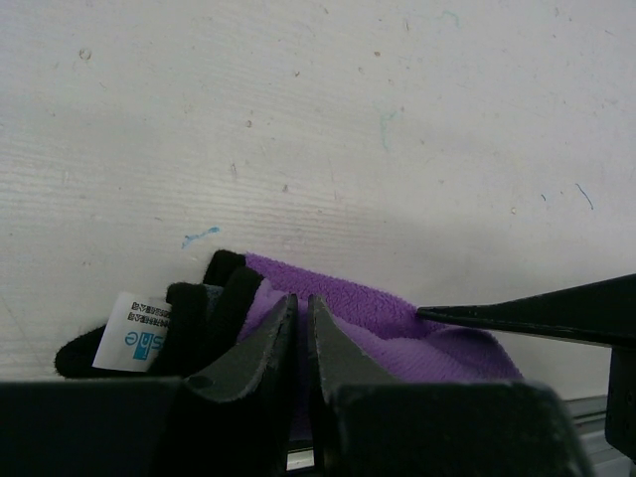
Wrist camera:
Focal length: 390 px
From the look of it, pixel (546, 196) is 248 mm from the camera.
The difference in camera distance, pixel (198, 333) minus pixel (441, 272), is -85 mm.
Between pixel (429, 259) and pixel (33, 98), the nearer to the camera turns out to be pixel (33, 98).
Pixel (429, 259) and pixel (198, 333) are 127 mm apart.
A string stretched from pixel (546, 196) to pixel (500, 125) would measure 56 mm.
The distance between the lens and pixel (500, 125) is 237 mm.
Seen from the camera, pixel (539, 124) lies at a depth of 253 mm.
